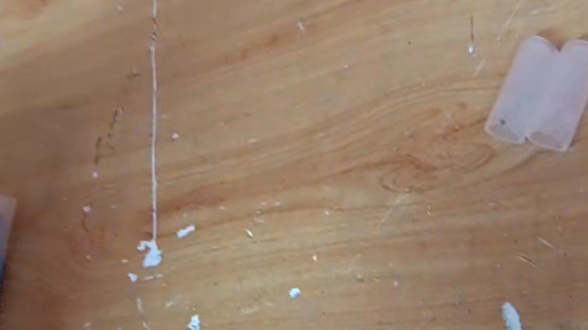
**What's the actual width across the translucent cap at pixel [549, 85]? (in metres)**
0.030 metres

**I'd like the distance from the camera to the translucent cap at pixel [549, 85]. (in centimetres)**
22.4 centimetres

